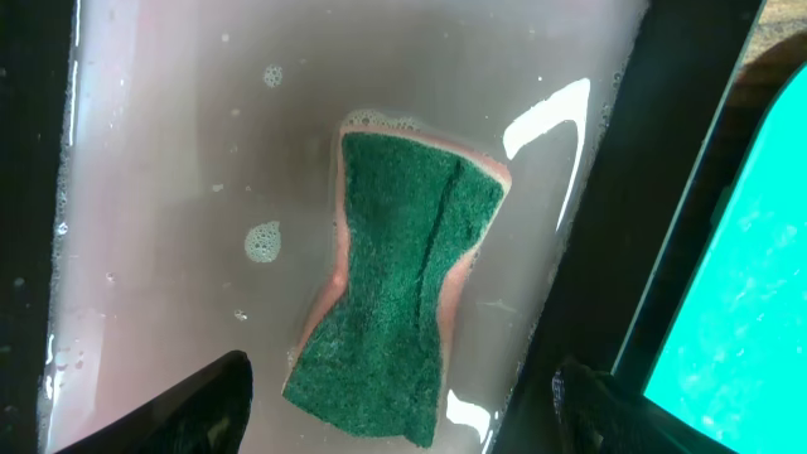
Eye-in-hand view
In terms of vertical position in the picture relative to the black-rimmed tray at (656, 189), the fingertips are further down.
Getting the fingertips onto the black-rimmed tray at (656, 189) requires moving 0.066 metres right, 0.035 metres up and 0.028 metres forward.
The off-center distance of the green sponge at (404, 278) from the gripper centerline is 0.001 metres right.
